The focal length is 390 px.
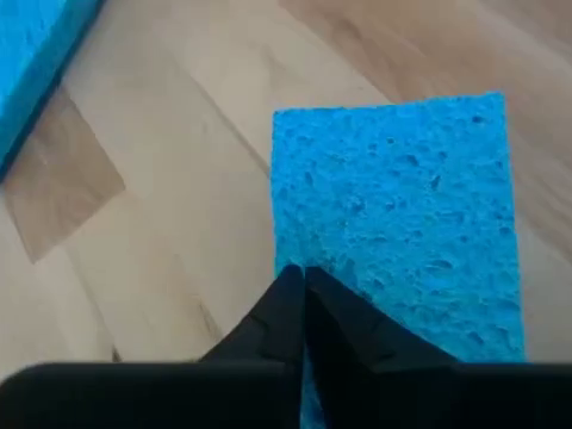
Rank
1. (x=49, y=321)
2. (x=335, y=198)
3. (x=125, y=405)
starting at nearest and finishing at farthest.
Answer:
(x=125, y=405)
(x=335, y=198)
(x=49, y=321)

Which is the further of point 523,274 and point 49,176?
point 49,176

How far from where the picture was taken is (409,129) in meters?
0.110

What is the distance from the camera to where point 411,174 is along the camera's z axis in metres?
0.107

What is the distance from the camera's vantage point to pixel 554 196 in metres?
0.118

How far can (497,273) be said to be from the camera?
3.89 inches

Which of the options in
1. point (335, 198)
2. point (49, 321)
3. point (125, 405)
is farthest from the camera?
point (49, 321)

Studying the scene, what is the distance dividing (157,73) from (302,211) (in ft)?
0.336

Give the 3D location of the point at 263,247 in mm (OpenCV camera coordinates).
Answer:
(-8, 12, 138)

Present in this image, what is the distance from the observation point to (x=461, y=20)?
137 mm

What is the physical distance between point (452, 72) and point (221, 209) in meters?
0.094

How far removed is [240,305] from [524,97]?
0.116m

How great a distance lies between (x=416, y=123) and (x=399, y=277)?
43mm

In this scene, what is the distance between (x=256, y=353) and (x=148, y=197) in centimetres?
11.2

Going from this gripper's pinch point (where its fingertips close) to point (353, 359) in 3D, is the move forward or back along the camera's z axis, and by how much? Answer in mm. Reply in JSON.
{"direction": "back", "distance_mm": 46}

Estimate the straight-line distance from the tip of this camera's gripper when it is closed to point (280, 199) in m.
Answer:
0.025

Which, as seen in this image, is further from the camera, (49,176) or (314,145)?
(49,176)

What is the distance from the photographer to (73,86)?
179mm

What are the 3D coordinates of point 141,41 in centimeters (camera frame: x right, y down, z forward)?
(-6.6, -7.9, 17.4)

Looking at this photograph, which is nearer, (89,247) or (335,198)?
(335,198)

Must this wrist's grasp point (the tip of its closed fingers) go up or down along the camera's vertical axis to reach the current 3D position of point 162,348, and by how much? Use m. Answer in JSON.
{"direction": "down", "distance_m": 0.031}

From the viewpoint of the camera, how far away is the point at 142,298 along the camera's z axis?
147 millimetres

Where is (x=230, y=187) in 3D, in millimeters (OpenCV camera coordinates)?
(-21, -10, 147)

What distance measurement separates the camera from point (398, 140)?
110 mm

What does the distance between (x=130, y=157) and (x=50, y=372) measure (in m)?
0.141

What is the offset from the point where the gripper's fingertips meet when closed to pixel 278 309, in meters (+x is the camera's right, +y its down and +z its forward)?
(-0.007, 0.000, -0.032)

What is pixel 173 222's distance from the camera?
15.0 centimetres
